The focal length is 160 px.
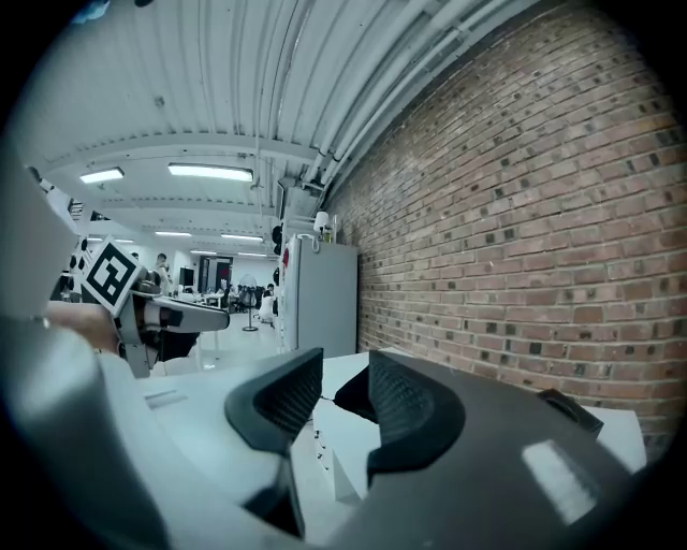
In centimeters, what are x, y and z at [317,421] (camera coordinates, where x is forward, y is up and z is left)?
(36.1, -42.8, 8.6)

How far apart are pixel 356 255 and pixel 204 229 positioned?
4.808 metres

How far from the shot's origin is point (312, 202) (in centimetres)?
249.4

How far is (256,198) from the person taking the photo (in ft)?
9.329

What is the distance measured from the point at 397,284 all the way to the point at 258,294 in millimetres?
4298

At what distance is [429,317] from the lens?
0.766 meters

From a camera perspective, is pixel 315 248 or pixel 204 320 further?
pixel 315 248

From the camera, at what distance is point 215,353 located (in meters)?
2.071

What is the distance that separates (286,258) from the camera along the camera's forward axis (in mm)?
1290

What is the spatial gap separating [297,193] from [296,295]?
6.045 feet

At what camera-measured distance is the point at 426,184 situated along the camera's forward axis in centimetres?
79.8

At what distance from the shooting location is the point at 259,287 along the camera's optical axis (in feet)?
13.951

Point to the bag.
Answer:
(352, 394)

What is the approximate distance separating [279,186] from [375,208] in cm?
172.7

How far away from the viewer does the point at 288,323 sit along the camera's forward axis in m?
1.143

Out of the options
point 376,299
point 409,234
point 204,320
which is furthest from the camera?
point 376,299

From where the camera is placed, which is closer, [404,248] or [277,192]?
[404,248]

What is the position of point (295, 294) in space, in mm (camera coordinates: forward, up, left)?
(1103, -163, 362)
